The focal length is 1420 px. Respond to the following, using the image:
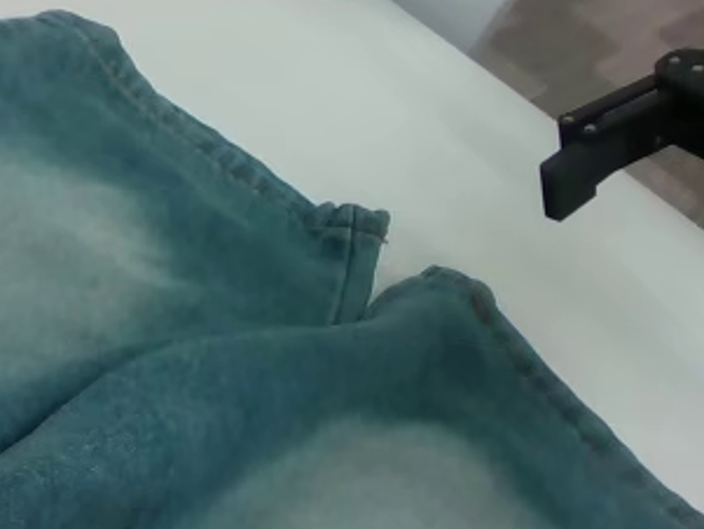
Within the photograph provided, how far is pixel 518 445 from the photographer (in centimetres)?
49.4

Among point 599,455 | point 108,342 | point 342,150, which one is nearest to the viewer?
point 108,342

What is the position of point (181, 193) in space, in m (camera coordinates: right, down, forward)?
(-0.063, -0.027, 0.526)

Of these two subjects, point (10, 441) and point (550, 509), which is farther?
point (550, 509)

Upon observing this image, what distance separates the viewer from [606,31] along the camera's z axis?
3319mm

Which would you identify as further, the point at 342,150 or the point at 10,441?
the point at 342,150

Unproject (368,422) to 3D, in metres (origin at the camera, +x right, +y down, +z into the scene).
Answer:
(0.005, 0.050, 0.449)

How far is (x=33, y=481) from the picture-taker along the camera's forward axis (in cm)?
31.5

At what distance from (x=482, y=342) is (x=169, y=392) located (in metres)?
0.178

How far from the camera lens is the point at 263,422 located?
0.400m

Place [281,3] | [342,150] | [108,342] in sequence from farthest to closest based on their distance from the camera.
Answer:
1. [281,3]
2. [342,150]
3. [108,342]

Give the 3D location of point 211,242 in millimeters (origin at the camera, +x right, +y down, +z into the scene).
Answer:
(-50, -8, 509)

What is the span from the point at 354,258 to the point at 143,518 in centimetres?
22.2

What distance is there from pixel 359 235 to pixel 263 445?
177 mm

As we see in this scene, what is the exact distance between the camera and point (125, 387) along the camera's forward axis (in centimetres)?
35.7

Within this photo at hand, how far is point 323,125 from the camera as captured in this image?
665mm

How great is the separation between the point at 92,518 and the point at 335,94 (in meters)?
0.406

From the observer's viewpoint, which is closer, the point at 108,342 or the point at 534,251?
the point at 108,342

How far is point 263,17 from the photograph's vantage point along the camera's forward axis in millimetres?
740

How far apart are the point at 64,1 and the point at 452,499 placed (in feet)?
0.987

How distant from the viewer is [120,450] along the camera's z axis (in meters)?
0.338

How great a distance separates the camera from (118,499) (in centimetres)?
33.4

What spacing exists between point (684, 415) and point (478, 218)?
130 millimetres
